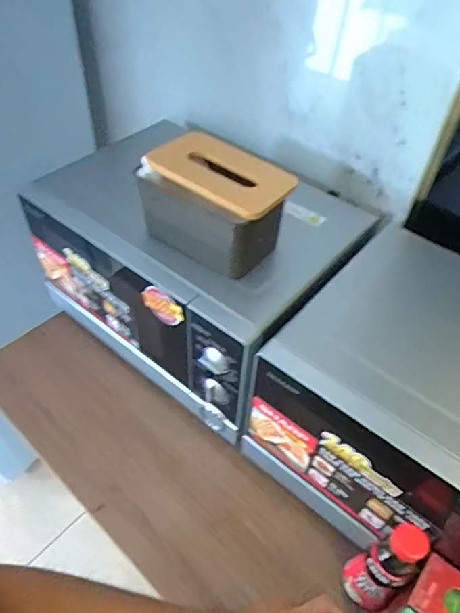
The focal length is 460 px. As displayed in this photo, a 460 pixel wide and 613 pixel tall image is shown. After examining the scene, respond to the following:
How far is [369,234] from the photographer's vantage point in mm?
673

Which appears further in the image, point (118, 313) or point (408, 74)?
point (118, 313)

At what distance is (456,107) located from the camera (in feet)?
1.928

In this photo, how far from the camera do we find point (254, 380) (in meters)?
0.569

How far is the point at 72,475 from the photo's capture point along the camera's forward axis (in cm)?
74.3

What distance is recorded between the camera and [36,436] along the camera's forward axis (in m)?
0.755

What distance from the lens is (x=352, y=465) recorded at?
1.769 ft

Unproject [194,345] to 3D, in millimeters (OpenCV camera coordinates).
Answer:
(-48, 52, 621)

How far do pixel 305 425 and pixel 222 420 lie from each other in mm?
171

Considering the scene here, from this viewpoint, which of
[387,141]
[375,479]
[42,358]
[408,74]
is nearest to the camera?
[375,479]

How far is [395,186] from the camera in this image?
70.9 cm

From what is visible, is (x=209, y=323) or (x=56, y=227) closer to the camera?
(x=209, y=323)

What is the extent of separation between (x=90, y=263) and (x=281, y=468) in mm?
409

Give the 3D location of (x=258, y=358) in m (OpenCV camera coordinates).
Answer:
(0.033, 0.061, 0.537)

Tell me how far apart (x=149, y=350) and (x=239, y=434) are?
19.2cm

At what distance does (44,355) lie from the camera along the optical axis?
838mm

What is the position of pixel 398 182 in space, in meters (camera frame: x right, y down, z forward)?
(0.256, -0.189, 0.705)

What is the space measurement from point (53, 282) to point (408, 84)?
2.087 ft

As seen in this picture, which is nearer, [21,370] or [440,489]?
[440,489]

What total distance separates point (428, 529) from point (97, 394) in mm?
541

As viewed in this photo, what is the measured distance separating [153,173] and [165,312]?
18.1 cm

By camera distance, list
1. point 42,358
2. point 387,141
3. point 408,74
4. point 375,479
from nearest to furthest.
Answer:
1. point 375,479
2. point 408,74
3. point 387,141
4. point 42,358

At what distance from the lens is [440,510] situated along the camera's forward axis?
531mm
